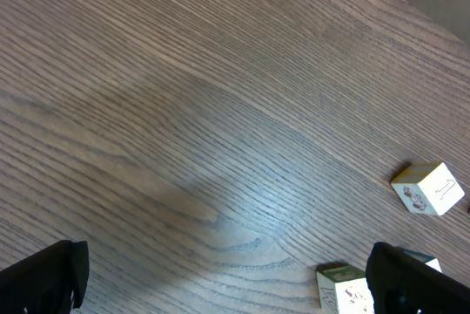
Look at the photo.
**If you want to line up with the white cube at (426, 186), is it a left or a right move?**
right

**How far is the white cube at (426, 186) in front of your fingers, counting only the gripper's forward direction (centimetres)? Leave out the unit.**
11.2

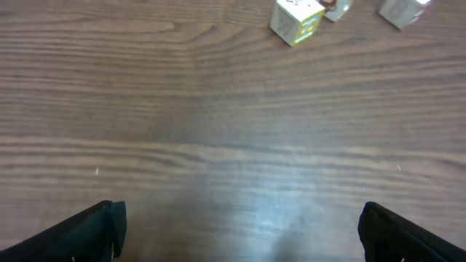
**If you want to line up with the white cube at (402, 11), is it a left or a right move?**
right

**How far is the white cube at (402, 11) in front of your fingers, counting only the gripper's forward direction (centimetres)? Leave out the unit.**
18.5

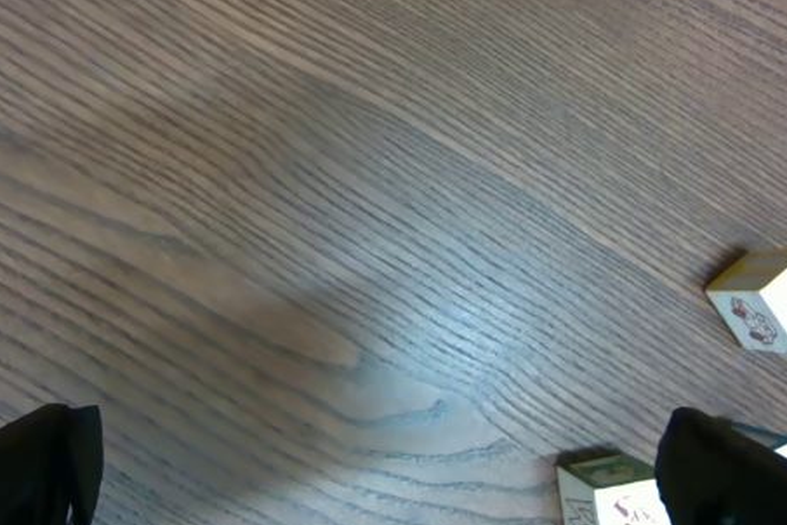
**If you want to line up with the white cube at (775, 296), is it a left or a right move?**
right

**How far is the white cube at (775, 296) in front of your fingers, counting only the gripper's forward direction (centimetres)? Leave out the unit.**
11.2

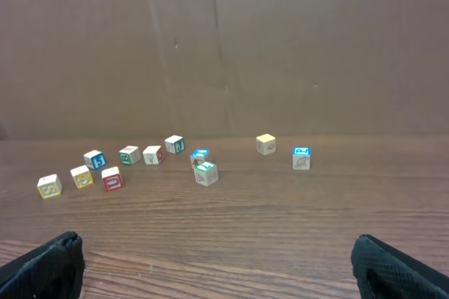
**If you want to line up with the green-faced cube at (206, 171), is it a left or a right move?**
left

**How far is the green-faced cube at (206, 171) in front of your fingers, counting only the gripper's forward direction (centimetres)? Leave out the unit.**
32.9

